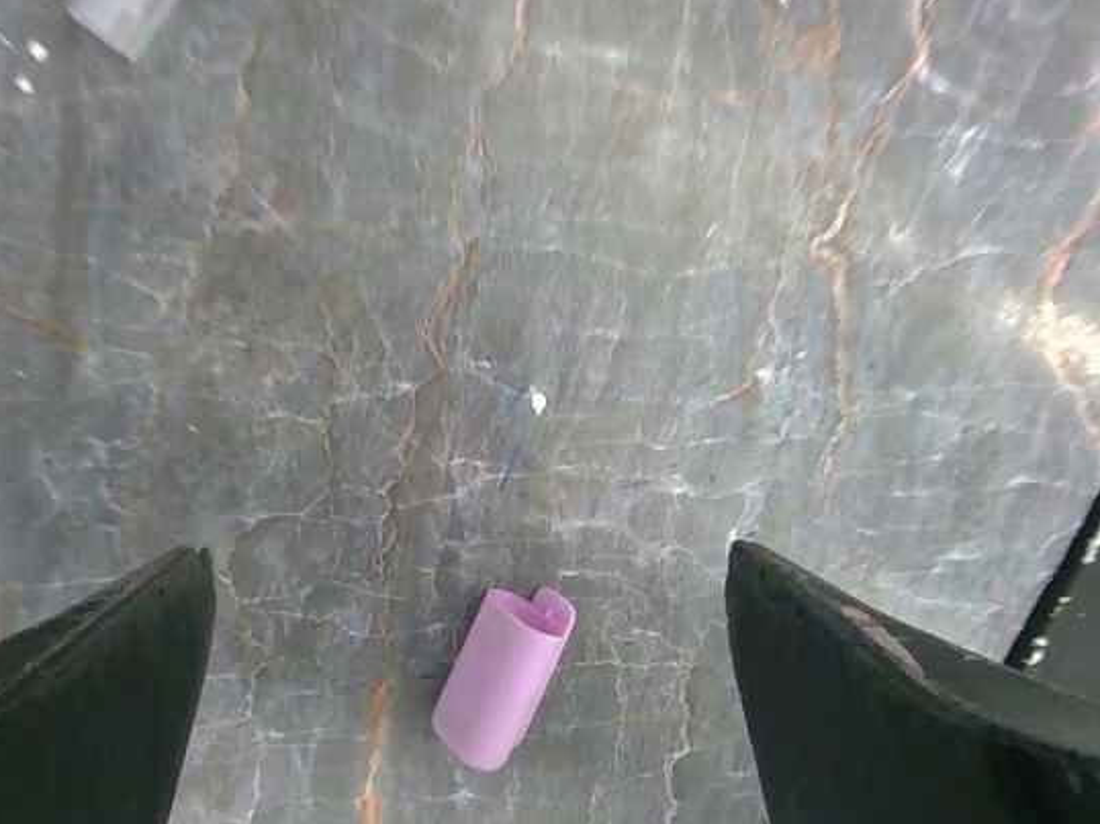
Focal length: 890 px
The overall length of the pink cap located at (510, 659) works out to 46 millimetres.
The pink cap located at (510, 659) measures 22 millimetres across.
